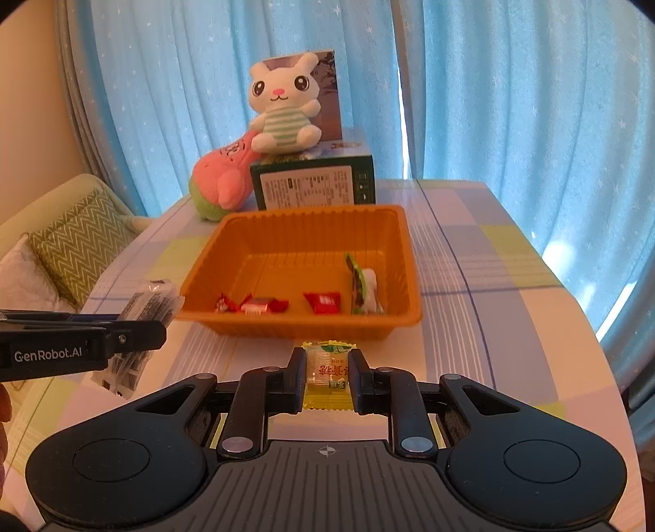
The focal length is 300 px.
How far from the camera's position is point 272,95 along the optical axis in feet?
1.400

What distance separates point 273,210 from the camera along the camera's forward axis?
444mm

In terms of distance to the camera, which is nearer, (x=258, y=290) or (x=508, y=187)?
(x=258, y=290)

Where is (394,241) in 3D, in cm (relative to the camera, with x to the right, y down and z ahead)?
(8.9, -5.5, 39.9)

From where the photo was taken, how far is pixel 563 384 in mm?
244

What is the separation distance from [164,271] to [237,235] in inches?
6.22

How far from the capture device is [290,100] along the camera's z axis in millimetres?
430

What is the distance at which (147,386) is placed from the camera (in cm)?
30.7

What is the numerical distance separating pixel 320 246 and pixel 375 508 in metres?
0.425

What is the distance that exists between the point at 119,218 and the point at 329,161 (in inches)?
42.22

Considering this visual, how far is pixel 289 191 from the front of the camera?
492mm

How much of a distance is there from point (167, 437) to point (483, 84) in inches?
31.21

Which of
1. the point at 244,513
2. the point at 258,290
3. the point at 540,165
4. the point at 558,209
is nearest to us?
the point at 244,513

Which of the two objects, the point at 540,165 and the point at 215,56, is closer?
the point at 540,165

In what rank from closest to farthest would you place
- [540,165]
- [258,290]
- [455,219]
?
[258,290]
[455,219]
[540,165]

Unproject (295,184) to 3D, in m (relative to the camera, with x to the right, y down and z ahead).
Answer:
(-0.051, -0.161, 0.484)

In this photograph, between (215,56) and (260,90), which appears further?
(215,56)

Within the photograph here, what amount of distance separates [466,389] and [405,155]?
0.714m

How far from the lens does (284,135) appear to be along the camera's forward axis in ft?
1.497

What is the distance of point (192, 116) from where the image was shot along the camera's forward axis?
827 millimetres

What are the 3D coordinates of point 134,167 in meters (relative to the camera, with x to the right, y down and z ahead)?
(-0.867, -0.521, 1.115)

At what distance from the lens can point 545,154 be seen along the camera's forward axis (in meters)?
0.555

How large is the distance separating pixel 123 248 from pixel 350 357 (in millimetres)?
1239
